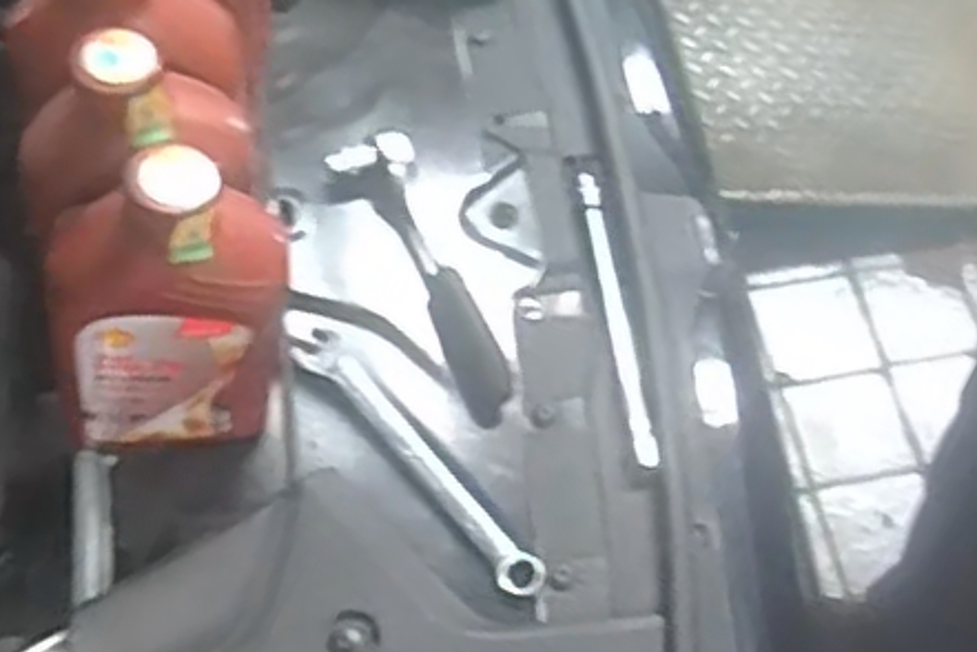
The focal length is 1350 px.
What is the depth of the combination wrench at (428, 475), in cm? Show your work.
Edges: (306, 340), (537, 594)
True span across the view ~ 19.7 cm
Apparent span = sqrt((537 - 306)**2 + (594 - 340)**2) = 343 px
Depth = focal length * true span / apparent span = 1350 * 19.7 / 343 = 77.5 cm
